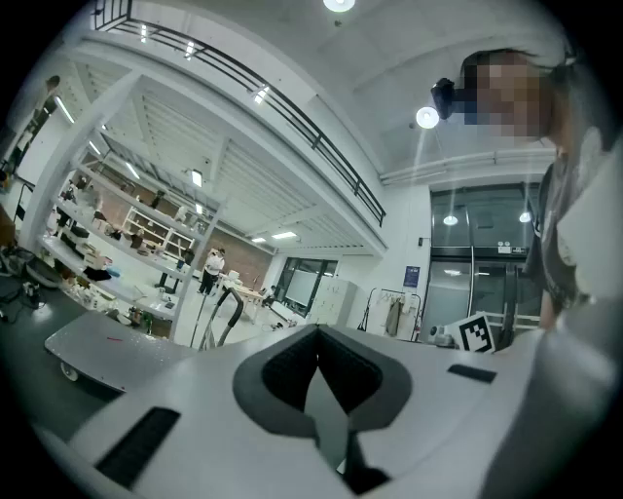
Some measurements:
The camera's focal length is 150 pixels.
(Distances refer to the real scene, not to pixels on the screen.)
distance between the point at (372, 278) and the point at (388, 228) = 1.4 meters
measured depth of the point at (393, 134) = 3.0 meters
range delta the point at (337, 292) minus the point at (292, 170) = 1.6 meters
camera-to-point at (282, 180) distance = 2.4 meters
the point at (222, 219) distance to camera = 5.4 meters
the point at (372, 278) observed depth = 3.4 meters
3D dist the point at (222, 219) to the point at (292, 170) = 5.0 meters
sensor-to-point at (388, 228) distance = 3.6 meters
